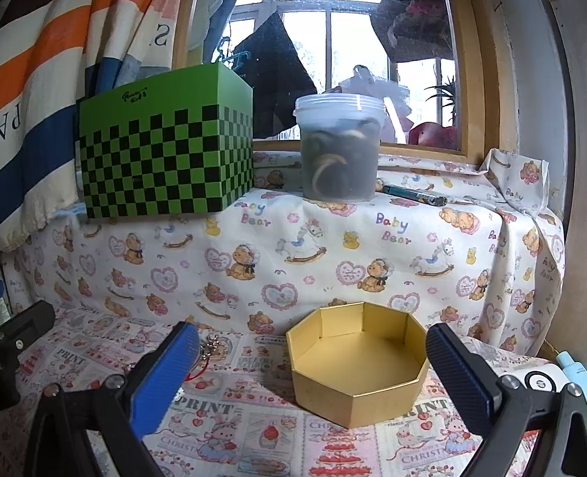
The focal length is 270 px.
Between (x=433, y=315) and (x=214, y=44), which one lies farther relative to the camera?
(x=214, y=44)

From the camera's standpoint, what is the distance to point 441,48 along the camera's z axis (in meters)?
1.039

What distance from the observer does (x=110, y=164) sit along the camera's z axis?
21.5cm

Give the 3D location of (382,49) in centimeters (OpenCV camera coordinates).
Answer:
(49.8, -112.1, 123.1)

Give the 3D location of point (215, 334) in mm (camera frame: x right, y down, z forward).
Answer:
(-89, 106, 278)

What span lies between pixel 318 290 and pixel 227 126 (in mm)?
179

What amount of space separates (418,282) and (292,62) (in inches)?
21.86

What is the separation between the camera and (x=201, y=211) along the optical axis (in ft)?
0.746

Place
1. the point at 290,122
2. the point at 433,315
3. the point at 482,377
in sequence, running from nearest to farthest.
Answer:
1. the point at 482,377
2. the point at 433,315
3. the point at 290,122

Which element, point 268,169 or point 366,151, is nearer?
point 366,151

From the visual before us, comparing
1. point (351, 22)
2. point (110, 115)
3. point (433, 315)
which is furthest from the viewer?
point (351, 22)

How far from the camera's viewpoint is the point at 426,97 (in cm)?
133.4

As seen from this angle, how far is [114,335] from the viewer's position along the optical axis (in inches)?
10.00

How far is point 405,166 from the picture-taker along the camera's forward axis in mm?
328

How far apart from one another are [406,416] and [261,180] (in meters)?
0.311

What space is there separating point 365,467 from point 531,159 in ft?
1.319

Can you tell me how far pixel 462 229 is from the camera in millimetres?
226

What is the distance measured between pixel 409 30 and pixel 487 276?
4.971 ft

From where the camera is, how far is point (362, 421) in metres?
0.157

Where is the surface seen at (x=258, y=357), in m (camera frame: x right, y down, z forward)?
(-0.035, 0.117, 0.244)

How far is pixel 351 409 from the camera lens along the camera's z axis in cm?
15.2

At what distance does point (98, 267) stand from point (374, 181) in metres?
0.348
